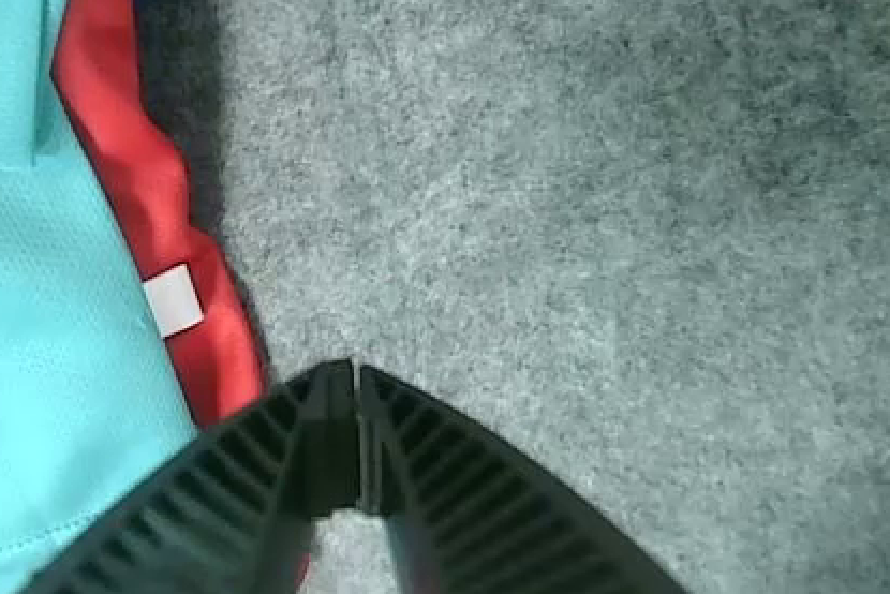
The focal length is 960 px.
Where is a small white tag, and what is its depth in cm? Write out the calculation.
Position in the image: (172, 299)
Edge pixels: (164, 274), (183, 331)
Span in the image = √((183 − 164)² + (331 − 274)²) = 60 px
True span ≈ 1.3 cm
Distance from the camera = focal length × true span ÷ span in the image = 960 × 1.3 ÷ 60 = 20.8 cm
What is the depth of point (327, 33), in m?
0.213
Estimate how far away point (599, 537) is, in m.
0.092
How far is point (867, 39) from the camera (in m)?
0.188
